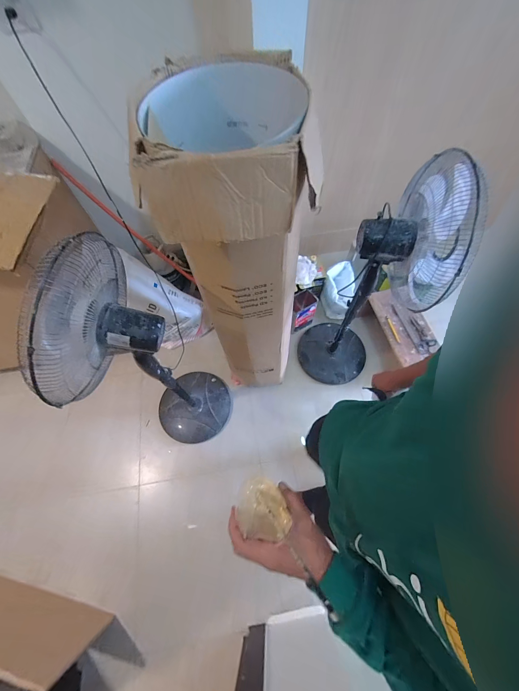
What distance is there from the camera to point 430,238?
78.0 cm

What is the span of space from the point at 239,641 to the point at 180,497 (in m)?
0.60

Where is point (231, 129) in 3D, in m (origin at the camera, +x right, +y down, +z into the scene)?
(-0.069, -0.522, 0.655)

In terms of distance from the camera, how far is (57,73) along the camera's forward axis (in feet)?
3.34

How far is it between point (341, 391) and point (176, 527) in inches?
41.76

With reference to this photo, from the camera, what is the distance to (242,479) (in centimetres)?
132.4

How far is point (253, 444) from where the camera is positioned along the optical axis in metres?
1.42

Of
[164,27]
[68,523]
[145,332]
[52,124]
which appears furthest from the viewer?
[68,523]

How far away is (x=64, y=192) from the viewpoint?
130.5 centimetres

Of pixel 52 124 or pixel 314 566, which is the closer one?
pixel 314 566

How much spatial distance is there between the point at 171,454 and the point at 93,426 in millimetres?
445

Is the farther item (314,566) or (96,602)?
(96,602)

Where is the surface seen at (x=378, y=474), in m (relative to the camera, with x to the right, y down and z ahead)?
(0.152, 0.164, 0.346)

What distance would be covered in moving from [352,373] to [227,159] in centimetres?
130.7

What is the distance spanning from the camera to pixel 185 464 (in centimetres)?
137.5

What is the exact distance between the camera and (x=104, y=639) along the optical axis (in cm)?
109.0

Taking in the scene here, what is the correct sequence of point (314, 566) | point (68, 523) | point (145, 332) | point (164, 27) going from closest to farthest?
point (314, 566)
point (145, 332)
point (164, 27)
point (68, 523)

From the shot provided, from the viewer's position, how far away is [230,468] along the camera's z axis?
53.00 inches

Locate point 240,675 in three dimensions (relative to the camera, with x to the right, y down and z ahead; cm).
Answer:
(-5.9, 100.7, 82.5)

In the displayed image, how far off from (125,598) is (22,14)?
2207mm

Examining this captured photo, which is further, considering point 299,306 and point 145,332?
point 299,306

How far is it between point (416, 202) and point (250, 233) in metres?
0.60

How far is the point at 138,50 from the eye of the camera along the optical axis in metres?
0.96
